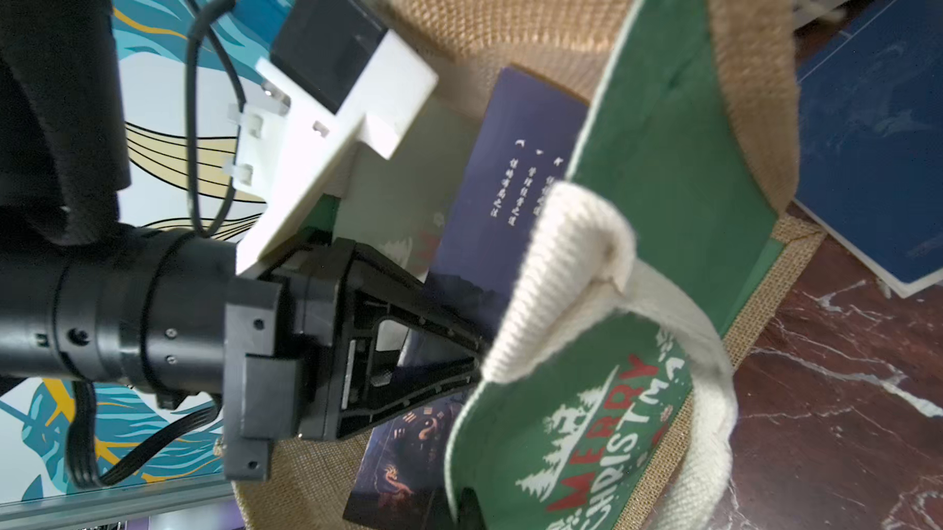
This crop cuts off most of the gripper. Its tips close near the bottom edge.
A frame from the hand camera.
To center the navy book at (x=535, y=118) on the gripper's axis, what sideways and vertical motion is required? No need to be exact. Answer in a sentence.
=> It's 28 millimetres to the right and 88 millimetres up in the gripper's frame.
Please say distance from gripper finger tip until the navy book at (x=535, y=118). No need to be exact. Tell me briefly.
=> 117 millimetres from the fingertips.
